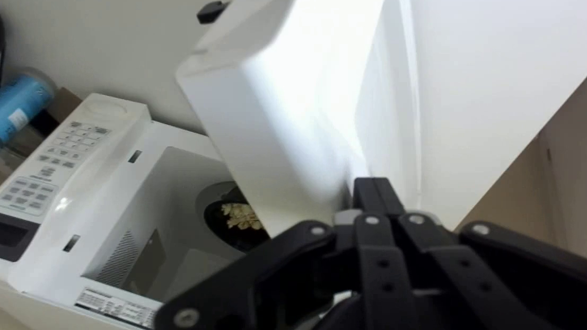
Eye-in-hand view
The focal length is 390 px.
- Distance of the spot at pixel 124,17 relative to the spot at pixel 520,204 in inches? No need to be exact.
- 43 inches
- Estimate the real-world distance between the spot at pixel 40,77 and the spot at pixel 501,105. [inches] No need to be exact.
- 27 inches
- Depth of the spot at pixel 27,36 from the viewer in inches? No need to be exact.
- 23 inches
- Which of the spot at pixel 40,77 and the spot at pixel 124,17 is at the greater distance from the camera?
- the spot at pixel 40,77
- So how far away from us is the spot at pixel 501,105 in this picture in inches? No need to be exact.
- 17 inches
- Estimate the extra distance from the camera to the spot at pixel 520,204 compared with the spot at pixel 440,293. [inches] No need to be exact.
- 40 inches
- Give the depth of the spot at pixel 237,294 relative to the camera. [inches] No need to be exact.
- 4 inches
